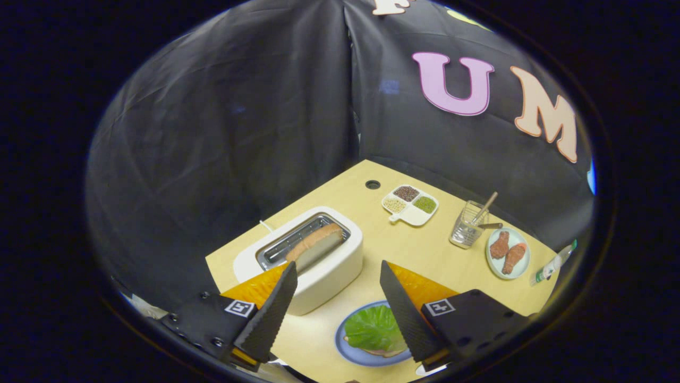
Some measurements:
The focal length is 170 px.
The point at column 312, row 86 appears at a camera distance of 56.2 cm.
The point at column 307, row 296 appears at a camera distance of 21.6 cm.
The table @ column 383, row 250 appears at a camera distance of 41.6 cm.
The toaster @ column 327, row 275 appears at a camera distance of 21.9 cm.
The point at column 217, row 225 appears at a camera distance of 56.3 cm.
The point at column 415, row 106 appears at a camera distance of 56.4 cm.
As far as I can tell, the point at column 322, row 299 is 27.2 cm from the camera.
